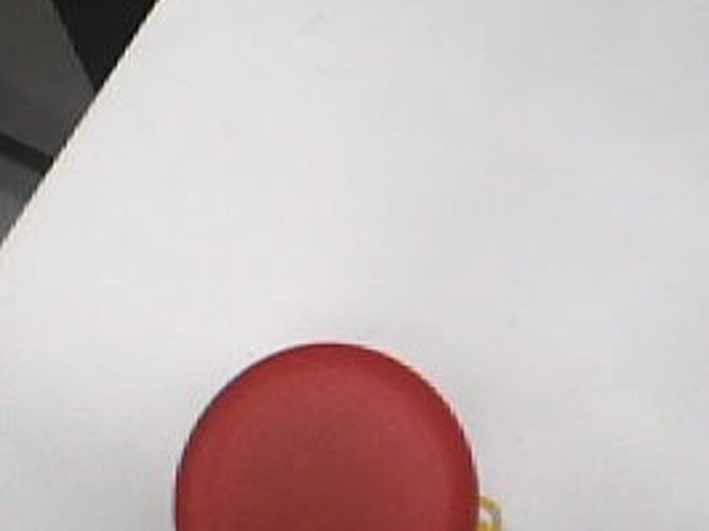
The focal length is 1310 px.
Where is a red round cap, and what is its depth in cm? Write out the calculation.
Pixel: (323, 492)
Opposite edges: (177, 504), (478, 504)
Apparent span = 478 - 177 = 301 px
True span: about 3.8 cm
Distance = focal length * true span / apparent span = 1310 * 3.8 / 301 = 16.5 cm
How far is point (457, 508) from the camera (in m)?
0.164
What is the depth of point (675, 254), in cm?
25.6
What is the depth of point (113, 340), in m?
0.249
